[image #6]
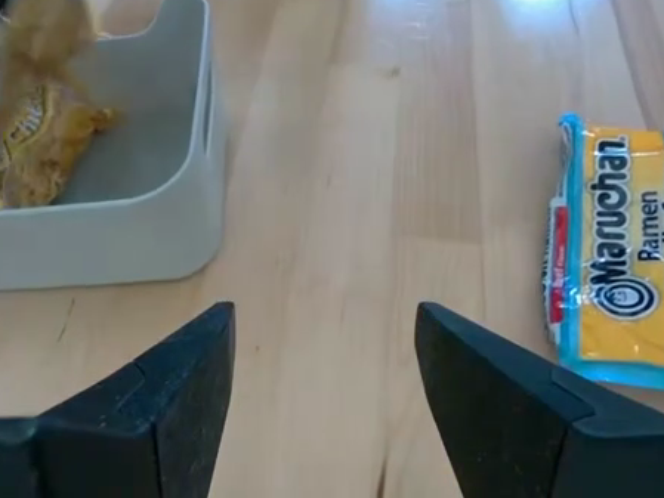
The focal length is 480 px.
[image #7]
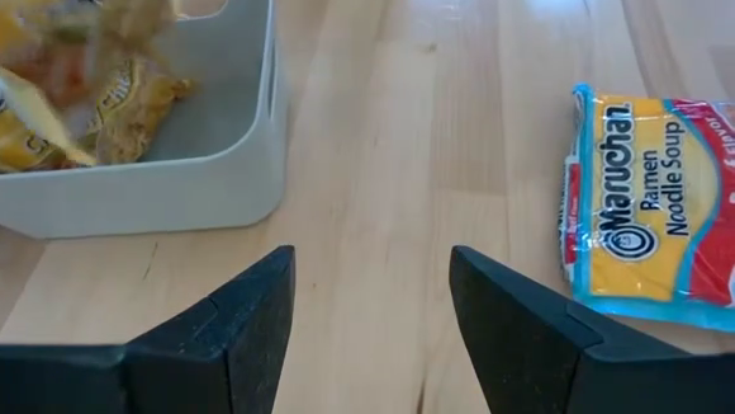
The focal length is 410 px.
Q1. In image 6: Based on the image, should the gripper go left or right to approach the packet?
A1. right

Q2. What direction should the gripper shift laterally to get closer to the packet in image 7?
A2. right

